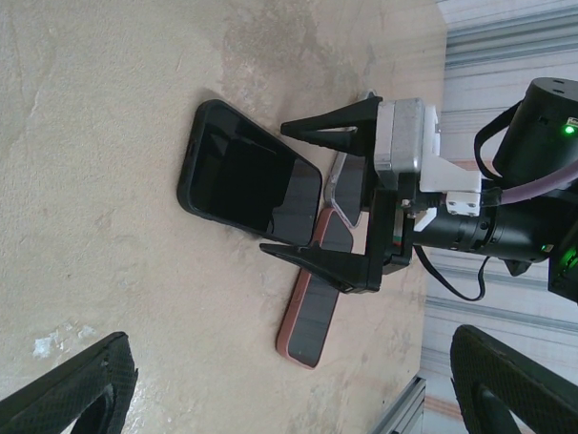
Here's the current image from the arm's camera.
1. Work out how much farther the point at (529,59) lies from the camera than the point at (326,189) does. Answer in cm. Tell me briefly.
That's about 35.5 cm.
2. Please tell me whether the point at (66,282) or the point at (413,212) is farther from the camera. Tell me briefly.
The point at (413,212), I'd say.
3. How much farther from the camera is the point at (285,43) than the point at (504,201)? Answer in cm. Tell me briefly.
Approximately 11.9 cm.
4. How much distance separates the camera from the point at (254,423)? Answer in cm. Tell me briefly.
About 30.3 cm from the camera.
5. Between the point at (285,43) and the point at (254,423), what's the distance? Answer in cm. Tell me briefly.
Straight line: 31.1 cm.
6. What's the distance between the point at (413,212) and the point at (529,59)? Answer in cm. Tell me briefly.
About 72.6 cm.
